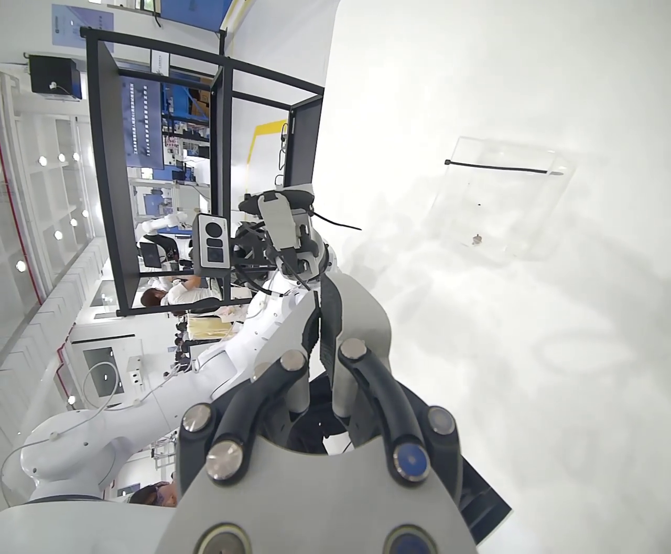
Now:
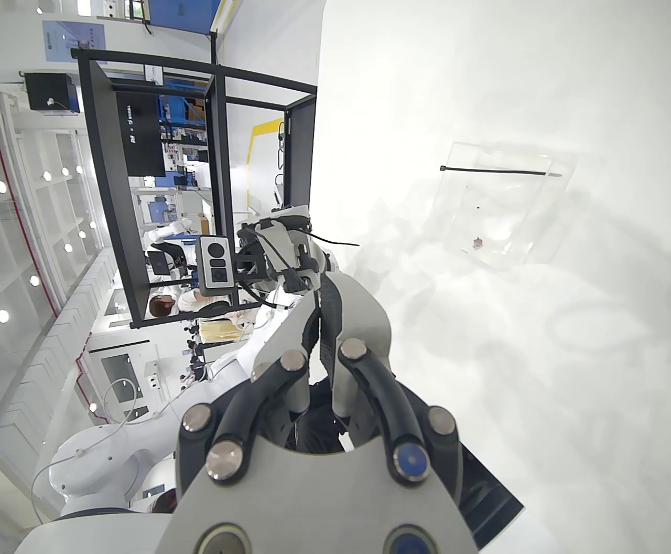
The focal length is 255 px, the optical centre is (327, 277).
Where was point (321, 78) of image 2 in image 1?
[330, 76]
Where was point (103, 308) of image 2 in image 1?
[89, 299]
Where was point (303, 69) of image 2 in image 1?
[312, 70]
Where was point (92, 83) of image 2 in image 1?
[98, 65]
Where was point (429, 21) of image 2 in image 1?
[440, 23]
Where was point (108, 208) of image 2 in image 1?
[104, 195]
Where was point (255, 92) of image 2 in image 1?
[261, 88]
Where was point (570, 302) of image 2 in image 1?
[566, 299]
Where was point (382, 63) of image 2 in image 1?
[391, 62]
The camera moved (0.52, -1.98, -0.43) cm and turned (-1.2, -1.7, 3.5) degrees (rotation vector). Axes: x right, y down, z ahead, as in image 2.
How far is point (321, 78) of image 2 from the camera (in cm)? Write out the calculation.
Same point in image 1: (330, 76)
Lens distortion: too large to triangulate
Estimated depth ≈ 47.8 cm
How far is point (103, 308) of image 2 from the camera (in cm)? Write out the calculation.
Same point in image 1: (89, 299)
Lens distortion: too large to triangulate
Estimated depth ≈ 441.4 cm
